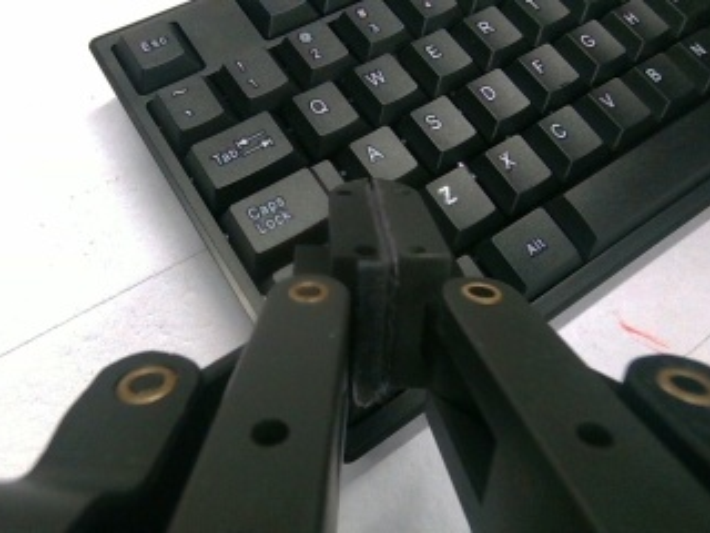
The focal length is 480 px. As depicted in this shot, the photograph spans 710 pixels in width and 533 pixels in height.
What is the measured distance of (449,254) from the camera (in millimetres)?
81

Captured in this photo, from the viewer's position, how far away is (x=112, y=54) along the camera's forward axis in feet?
0.41

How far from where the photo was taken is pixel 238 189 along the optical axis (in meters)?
0.11

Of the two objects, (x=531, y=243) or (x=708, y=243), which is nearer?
(x=531, y=243)

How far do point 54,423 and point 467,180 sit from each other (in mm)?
111

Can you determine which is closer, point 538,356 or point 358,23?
point 538,356

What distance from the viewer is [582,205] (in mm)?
121

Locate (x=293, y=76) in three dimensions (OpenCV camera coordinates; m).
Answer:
(-0.017, -0.052, 0.130)

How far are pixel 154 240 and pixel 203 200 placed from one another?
2.3cm

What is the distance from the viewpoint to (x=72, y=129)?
0.14m

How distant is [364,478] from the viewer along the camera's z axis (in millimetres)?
106

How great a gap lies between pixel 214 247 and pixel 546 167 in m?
0.09

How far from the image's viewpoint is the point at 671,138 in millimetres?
132

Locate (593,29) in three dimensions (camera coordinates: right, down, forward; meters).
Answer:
(0.070, -0.069, 0.142)

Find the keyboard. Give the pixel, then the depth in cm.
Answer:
(442, 123), 12.4 cm

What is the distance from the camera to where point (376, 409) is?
0.314ft

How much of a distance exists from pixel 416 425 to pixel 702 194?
9.8 centimetres
